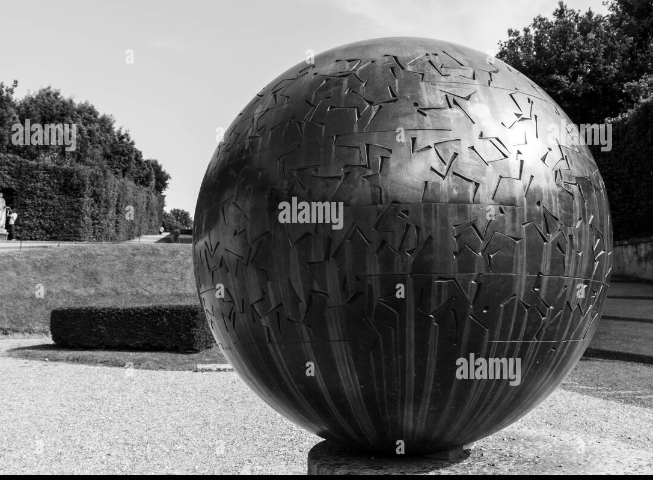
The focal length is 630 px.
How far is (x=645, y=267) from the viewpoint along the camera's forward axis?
2768 centimetres

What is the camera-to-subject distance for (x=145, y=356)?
14286 millimetres

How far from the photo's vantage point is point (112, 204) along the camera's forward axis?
40145 mm

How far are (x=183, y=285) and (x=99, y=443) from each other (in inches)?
639

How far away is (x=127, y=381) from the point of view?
11.7 meters

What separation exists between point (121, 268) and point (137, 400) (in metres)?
14.9

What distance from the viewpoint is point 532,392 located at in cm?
422

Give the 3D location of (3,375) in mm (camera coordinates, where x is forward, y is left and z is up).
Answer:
(12215, 6321, -2650)

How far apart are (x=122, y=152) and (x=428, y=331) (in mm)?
75843

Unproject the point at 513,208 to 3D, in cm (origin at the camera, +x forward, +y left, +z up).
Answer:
(377, -110, 19)

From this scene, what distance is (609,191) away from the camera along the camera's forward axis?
29100 millimetres

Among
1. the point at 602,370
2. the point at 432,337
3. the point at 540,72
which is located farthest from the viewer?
the point at 540,72

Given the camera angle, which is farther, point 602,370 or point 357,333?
point 602,370

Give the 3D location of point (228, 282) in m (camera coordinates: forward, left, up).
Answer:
(4.10, 0.64, -0.27)

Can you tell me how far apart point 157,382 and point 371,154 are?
29.9 ft

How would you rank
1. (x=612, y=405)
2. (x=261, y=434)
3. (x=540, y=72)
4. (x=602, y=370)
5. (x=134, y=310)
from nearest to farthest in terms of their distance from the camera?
(x=261, y=434) < (x=612, y=405) < (x=602, y=370) < (x=134, y=310) < (x=540, y=72)

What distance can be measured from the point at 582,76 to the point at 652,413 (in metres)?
27.3

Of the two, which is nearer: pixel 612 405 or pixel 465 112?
pixel 465 112

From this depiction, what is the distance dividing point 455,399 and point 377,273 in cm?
97

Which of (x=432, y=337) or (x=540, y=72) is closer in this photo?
(x=432, y=337)

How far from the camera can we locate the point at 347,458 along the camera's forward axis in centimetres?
448

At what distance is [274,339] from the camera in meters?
3.94

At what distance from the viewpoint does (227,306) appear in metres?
4.17
